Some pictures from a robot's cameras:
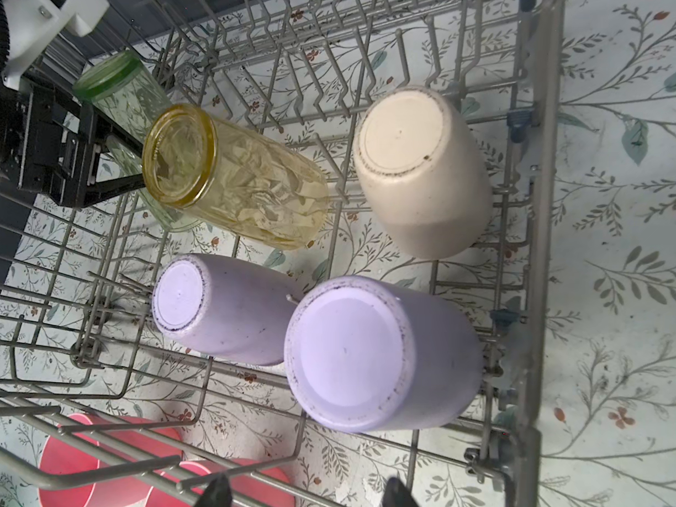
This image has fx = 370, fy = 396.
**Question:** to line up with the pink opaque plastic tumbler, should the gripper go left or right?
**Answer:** left

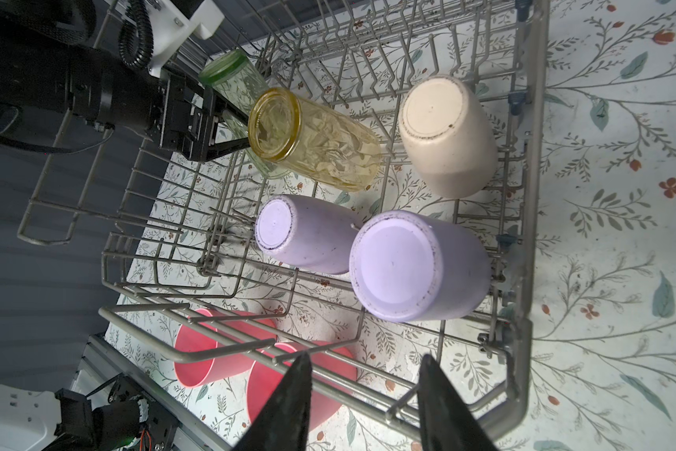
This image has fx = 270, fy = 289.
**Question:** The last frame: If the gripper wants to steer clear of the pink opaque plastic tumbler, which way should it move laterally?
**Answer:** right

